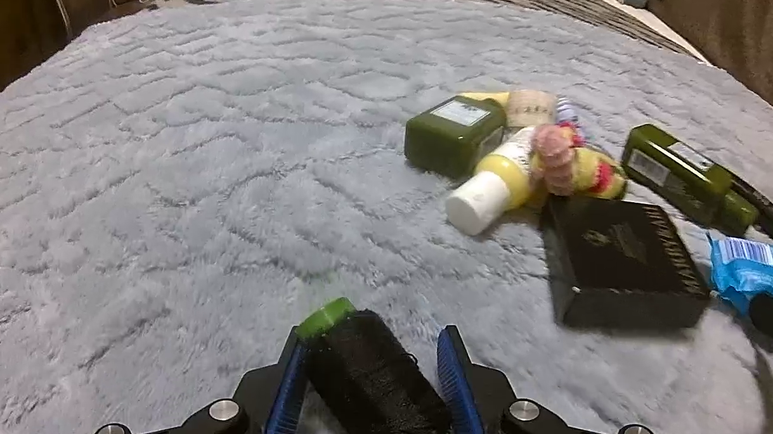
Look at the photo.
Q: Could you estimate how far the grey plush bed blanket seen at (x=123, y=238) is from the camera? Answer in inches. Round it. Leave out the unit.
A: 6
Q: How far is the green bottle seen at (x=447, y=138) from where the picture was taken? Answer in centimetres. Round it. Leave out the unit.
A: 20
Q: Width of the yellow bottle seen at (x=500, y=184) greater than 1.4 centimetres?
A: Yes.
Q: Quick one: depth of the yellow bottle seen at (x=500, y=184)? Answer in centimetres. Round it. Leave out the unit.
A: 18
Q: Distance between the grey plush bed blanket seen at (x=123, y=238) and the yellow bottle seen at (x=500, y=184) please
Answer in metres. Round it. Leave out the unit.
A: 0.19
